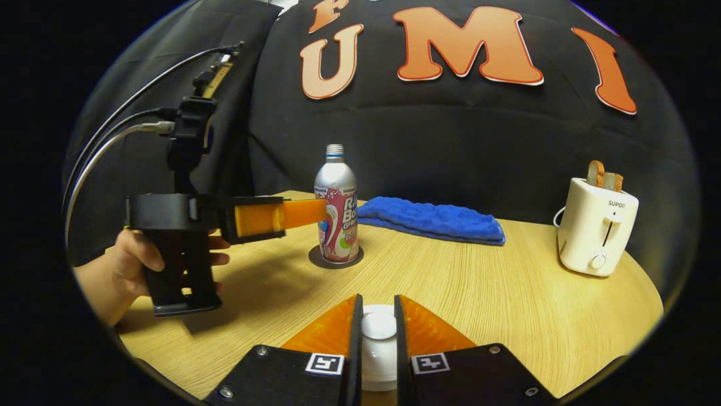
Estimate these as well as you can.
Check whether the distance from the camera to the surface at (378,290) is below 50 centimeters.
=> yes
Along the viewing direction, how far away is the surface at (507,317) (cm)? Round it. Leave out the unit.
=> 17
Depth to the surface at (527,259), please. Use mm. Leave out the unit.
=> 291
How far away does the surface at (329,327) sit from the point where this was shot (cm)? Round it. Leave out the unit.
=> 10
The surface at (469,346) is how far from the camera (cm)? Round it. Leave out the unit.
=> 7
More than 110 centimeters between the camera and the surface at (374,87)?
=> no
